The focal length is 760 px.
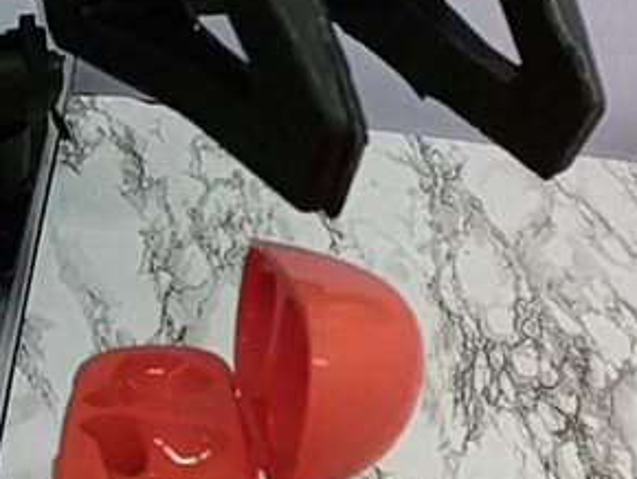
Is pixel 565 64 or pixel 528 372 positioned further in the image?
pixel 528 372

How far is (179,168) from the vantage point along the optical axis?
63.1cm

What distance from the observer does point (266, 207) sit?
0.62 meters

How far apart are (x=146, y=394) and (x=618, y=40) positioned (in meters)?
0.85

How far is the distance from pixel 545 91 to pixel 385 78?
2.262ft

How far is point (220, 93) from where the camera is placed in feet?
0.33

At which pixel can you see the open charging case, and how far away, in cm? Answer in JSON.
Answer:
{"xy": [168, 469], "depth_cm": 7.5}

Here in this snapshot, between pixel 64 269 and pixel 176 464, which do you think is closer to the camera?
pixel 176 464

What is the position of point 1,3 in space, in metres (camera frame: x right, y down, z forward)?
(-0.199, -0.149, 0.432)

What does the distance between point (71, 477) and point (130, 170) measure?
56.5 centimetres

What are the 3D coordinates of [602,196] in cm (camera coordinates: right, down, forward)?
(30.4, -3.8, 77.2)

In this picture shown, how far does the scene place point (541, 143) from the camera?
10.7cm

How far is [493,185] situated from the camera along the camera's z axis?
734 mm

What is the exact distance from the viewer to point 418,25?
13.2 cm

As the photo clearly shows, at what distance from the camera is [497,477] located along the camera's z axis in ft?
1.57

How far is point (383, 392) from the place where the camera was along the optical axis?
0.260 feet

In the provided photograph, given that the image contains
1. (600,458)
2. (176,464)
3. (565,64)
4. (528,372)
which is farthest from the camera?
(528,372)

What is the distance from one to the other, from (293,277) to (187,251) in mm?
487
